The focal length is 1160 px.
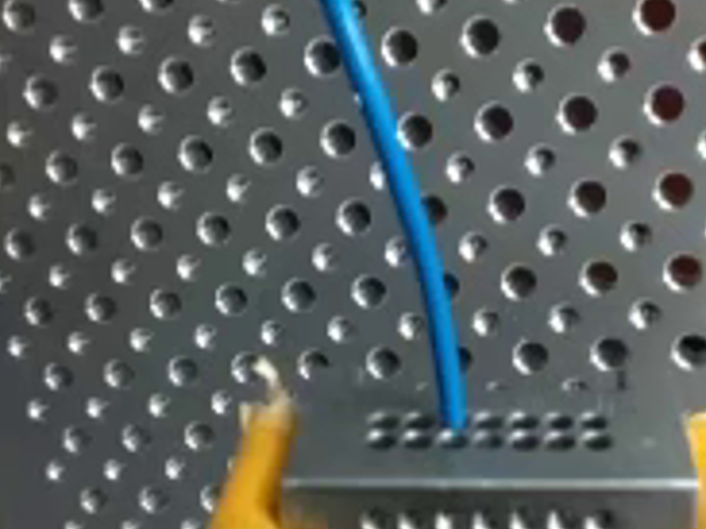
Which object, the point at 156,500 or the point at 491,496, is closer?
the point at 491,496

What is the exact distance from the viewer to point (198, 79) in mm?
296

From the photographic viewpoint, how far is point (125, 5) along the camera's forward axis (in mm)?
297

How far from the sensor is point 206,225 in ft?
1.026

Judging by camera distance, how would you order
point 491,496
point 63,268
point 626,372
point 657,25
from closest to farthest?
point 491,496, point 657,25, point 626,372, point 63,268

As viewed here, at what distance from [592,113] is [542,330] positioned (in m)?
0.055

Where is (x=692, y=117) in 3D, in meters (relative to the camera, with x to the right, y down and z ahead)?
(0.076, -0.033, 0.255)

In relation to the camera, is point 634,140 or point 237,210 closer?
point 634,140

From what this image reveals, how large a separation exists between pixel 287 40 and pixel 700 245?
110 millimetres

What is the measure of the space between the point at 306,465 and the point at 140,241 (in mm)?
216

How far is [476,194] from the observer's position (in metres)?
0.280

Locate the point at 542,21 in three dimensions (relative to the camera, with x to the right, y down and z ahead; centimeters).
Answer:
(4.3, -5.5, 26.0)

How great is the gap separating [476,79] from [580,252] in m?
0.048

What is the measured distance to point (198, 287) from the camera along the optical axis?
31.8 cm

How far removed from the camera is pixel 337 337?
0.308 meters

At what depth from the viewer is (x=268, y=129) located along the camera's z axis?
0.294m

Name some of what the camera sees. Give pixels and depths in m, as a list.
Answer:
- grey connector (491, 457): 0.112 m

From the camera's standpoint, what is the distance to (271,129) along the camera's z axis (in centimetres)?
29.4
